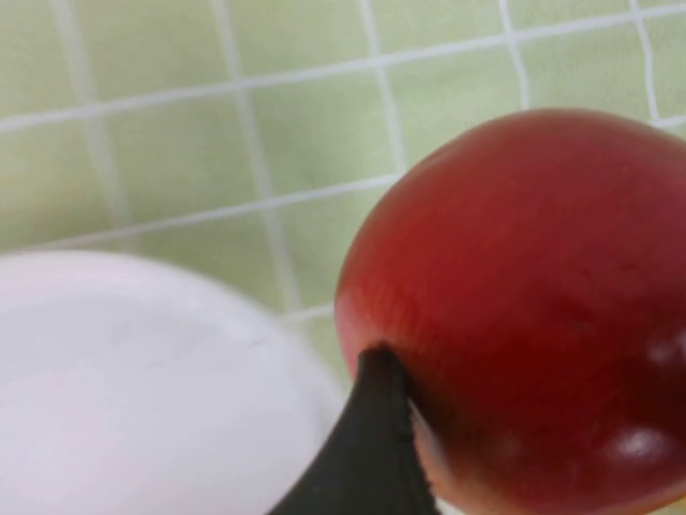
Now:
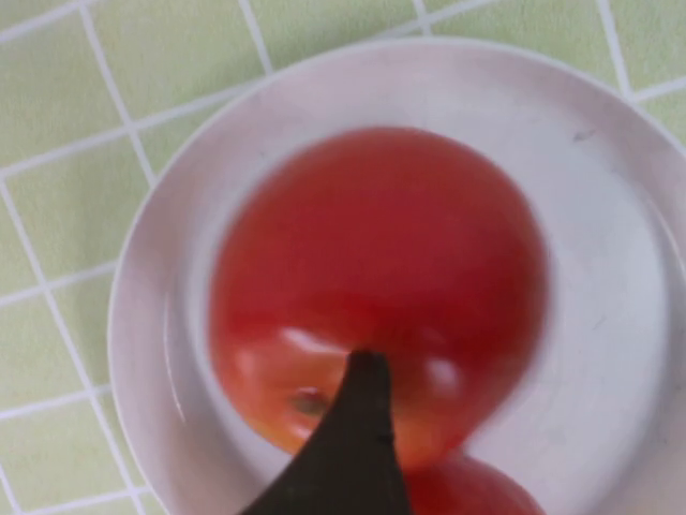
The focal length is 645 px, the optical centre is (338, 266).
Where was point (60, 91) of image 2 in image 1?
out of view
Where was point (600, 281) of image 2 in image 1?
[269, 471]
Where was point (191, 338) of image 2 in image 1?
out of view
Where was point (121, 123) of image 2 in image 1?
out of view
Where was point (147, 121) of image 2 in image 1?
out of view
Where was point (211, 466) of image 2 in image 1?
out of view
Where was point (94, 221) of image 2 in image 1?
out of view
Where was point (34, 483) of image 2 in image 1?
out of view
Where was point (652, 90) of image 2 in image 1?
[316, 312]
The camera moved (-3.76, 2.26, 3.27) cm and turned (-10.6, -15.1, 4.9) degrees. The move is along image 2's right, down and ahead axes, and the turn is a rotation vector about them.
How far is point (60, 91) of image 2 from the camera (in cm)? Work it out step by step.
In image 1: out of view, so can't triangulate
Estimated depth ~ 20.9 cm
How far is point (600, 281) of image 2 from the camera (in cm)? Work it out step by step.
In image 1: (269, 471)
Lens distortion: small
With the camera's turn undone = (269, 471) rotated by (10.6, 15.1, -4.9) degrees = (452, 344)
Disparity in x = 452 - 600 = -148 px
Pixels from centre = 452 - 338 = 114 px
Depth = (focal length * move right - pixels from centre * move ahead) / disparity = (645 * (-3.76) - 114 * 3.27) / (-148) = (-2425.2 - 372.78) / (-148) = -2797.98 / (-148) = 18.9 cm
